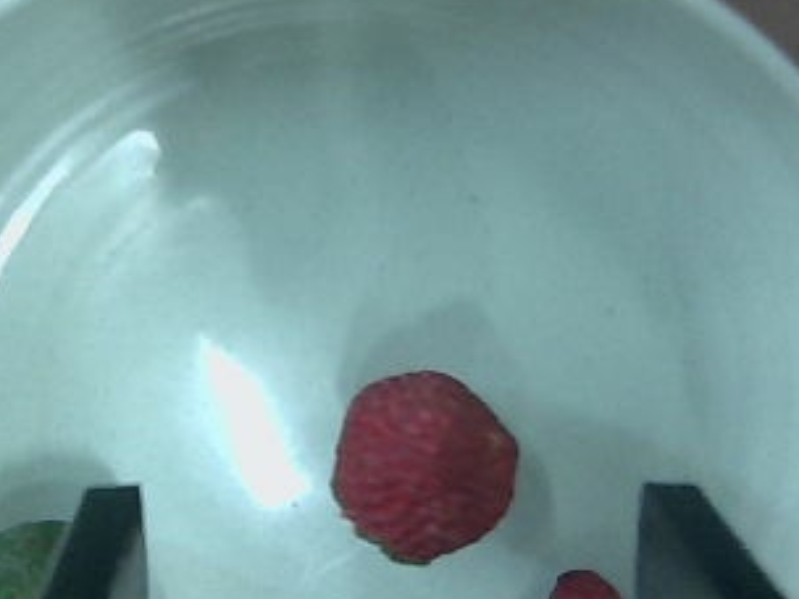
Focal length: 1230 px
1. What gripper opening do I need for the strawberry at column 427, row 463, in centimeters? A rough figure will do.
Just about 3 centimeters.
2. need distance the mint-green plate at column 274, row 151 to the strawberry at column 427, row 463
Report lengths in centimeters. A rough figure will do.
It's about 6 centimeters.
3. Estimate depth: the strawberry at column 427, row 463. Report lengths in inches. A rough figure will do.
8 inches.
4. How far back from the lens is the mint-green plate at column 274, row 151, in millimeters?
Its depth is about 204 millimeters.
